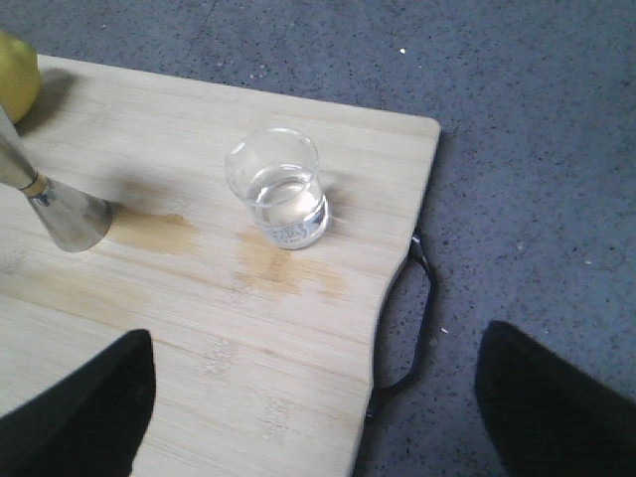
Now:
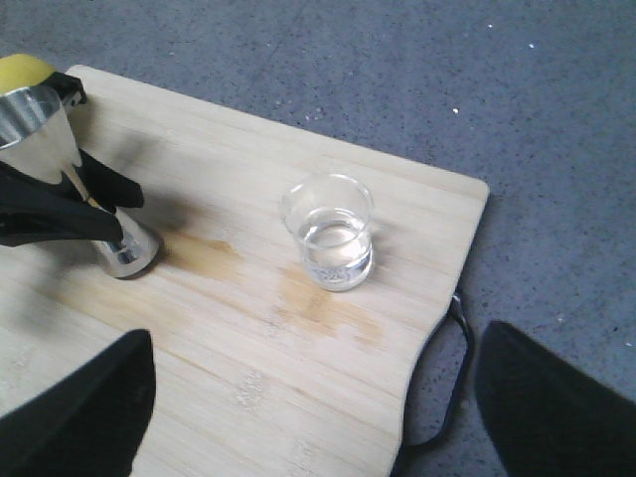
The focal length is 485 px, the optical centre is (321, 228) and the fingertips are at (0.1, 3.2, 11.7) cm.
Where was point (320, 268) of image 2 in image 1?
[275, 228]
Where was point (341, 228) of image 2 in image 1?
[293, 185]
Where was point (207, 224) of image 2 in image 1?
[157, 198]
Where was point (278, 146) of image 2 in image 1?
[222, 109]
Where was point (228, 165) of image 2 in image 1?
[172, 135]
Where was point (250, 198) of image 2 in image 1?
[200, 166]
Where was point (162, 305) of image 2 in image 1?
[120, 286]
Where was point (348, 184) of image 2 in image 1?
[289, 137]
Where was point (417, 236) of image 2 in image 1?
[371, 182]
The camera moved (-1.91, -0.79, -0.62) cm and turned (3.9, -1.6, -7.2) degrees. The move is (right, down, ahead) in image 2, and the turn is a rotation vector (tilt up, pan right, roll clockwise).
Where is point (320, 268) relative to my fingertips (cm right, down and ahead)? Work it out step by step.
In image 1: (275, 228)
Lens distortion: small
Without the rotation = (275, 228) rotated by (-3.9, 1.6, 7.2) degrees = (287, 256)
Parallax in x = 287 - 320 = -33 px
Pixels from centre = 287 - 321 = -34 px
Depth = (focal length * move right - pixels from centre * move ahead) / parallax = (485 * (-1.91) - (-34) * (-0.62)) / (-33) = (-926.35 - 21.08) / (-33) = -947.43 / (-33) = 28.7 cm
Right of the camera = (x - centre x) * depth / focal length = (320 - 321) * 28.7 / 485 = -0.1 cm
Down from the camera = (y - centre y) * depth / focal length = (268 - 228) * 28.7 / 485 = 2.4 cm
Offset = (right, down, depth) - fingertips = (-0.1, 2.4, 28.7) - (0.1, 3.2, 11.7) = (-0.2, -0.8, 17.0) cm
Is that point where the fingertips would close? no
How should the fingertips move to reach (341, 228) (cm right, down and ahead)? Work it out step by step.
In image 1: (293, 185)
Lens distortion: small
Without the rotation = (293, 185) rotated by (-3.9, 1.6, 7.2) degrees = (310, 216)
Parallax in x = 310 - 341 = -31 px
Pixels from centre = 310 - 321 = -11 px
Depth = (focal length * move right - pixels from centre * move ahead) / parallax = (485 * (-1.91) - (-11) * (-0.62)) / (-31) = (-926.35 - 6.82) / (-31) = -933.17 / (-31) = 30.1 cm
Right of the camera = (x - centre x) * depth / focal length = (341 - 321) * 30.1 / 485 = 1.2 cm
Down from the camera = (y - centre y) * depth / focal length = (228 - 228) * 30.1 / 485 = 0.0 cm
Offset = (right, down, depth) - fingertips = (1.2, 0.0, 30.1) - (0.1, 3.2, 11.7) = (1.1, -3.2, 18.4) cm
Is that point where the fingertips would close? no
